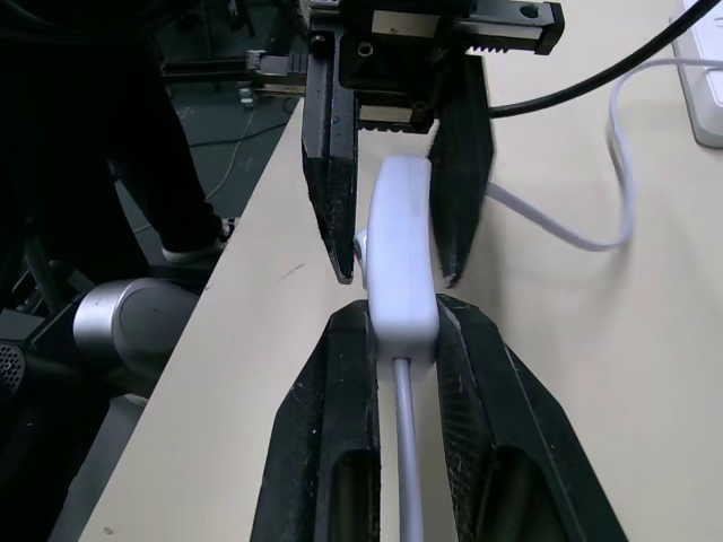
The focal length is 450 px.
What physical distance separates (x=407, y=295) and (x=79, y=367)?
1.073 ft

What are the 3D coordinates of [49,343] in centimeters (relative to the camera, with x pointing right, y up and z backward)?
(-22.4, -5.4, -32.3)

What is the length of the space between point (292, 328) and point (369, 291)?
0.129 metres

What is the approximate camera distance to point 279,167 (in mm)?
289

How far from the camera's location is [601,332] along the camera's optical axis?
200 millimetres

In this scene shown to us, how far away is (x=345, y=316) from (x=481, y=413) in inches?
1.28

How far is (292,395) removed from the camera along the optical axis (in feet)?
0.225

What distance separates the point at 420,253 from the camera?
0.096 metres

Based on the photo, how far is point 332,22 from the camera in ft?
0.440

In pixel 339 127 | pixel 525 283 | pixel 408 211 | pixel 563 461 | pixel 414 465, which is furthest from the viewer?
pixel 525 283

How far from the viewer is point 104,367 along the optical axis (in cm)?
33.7

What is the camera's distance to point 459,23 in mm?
128

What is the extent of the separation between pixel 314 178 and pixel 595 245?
17.3 centimetres

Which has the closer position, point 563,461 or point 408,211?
point 563,461

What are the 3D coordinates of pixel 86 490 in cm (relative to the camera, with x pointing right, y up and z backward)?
(-18.6, -15.3, -30.5)

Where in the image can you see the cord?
(404,453)

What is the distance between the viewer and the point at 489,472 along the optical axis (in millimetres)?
61

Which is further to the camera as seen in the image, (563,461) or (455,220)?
(455,220)
